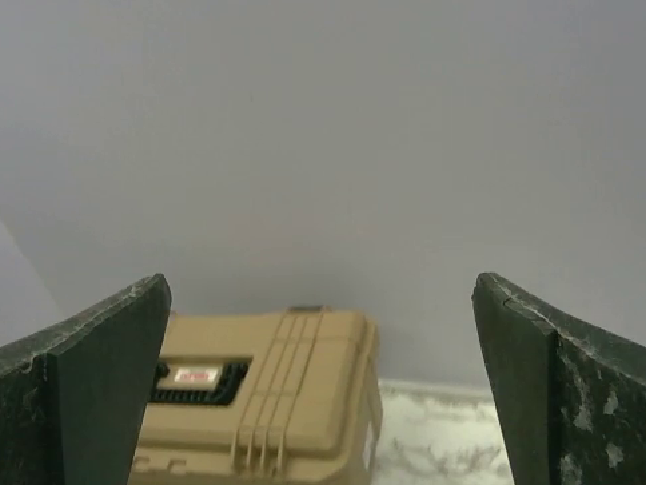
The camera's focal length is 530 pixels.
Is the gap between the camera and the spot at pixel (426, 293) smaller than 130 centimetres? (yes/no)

Yes.

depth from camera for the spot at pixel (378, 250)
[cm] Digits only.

73

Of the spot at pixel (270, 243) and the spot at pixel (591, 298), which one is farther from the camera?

spot at pixel (270, 243)

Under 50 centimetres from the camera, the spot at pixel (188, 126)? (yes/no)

No.

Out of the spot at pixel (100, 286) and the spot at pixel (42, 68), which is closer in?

spot at pixel (42, 68)

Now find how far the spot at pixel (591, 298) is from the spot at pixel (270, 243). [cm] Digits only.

45

